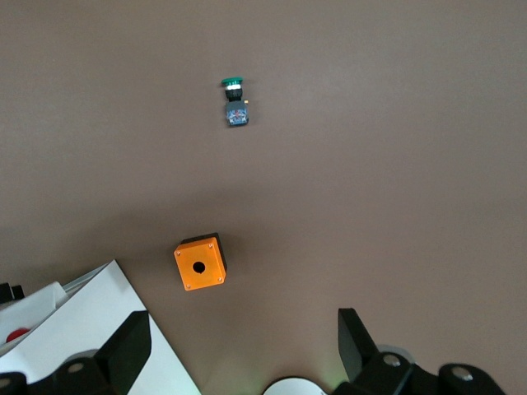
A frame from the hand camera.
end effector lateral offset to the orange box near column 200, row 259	9.9cm to the left
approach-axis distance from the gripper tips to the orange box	38.3cm
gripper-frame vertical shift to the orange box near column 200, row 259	9.1cm down
